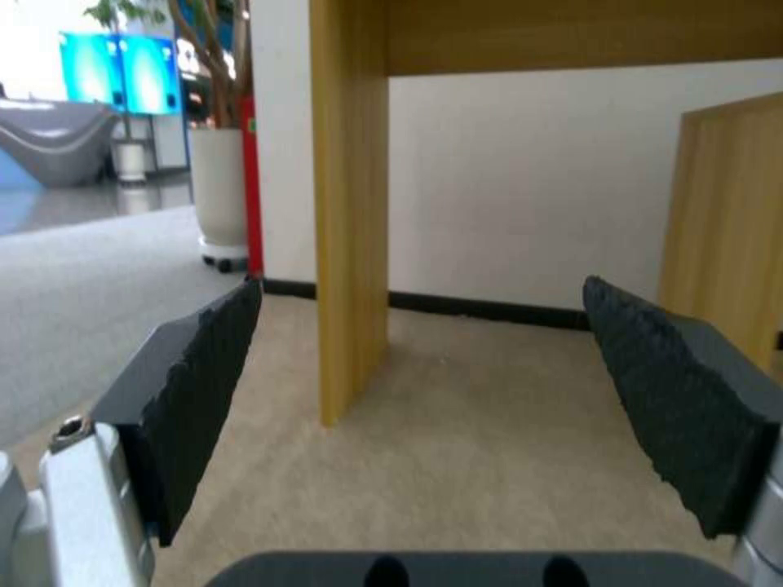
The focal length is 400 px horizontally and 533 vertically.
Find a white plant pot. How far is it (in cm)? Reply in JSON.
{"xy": [216, 149], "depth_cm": 174.6}
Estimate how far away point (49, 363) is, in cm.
108.9
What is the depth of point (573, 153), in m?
1.199
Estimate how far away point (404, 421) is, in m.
0.847
